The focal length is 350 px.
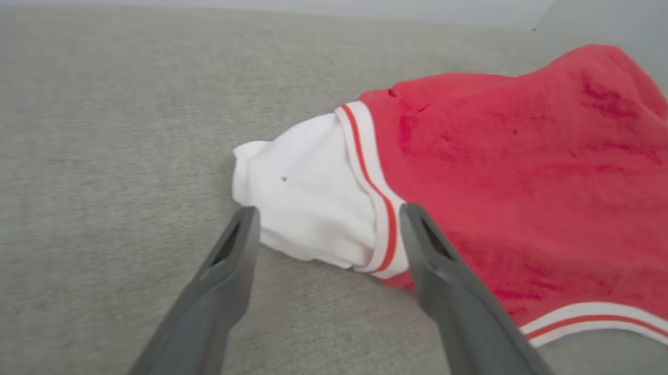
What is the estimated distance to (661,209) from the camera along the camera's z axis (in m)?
0.259

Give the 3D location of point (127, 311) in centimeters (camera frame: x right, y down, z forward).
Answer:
(-9.1, 5.5, 15.7)

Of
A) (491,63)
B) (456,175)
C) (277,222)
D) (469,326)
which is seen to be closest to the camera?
(469,326)

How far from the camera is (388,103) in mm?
217

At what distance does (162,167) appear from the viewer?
0.653 feet

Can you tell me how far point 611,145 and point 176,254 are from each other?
11.98 inches

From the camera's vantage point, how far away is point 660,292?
0.233 meters

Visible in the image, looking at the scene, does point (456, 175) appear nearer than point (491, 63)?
Yes

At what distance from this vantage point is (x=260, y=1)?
0.437 meters

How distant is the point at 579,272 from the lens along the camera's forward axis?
20.9 cm

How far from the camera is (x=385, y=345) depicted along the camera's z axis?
17.7 cm

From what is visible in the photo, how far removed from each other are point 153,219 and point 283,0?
0.378m

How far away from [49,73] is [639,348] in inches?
16.43

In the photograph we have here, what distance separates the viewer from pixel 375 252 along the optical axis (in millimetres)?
163

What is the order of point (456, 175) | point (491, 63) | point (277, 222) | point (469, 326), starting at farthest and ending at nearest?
point (491, 63), point (456, 175), point (277, 222), point (469, 326)

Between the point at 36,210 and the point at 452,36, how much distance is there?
0.397 metres

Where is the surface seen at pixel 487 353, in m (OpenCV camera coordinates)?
(0.027, 0.030, 0.065)

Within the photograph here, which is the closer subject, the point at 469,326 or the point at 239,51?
the point at 469,326

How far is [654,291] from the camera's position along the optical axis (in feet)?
0.762

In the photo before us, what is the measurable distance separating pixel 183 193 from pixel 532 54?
1.379 ft

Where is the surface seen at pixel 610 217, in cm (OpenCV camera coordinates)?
(19.4, 2.2, 24.5)

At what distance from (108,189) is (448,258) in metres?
0.178

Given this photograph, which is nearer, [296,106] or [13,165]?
[13,165]
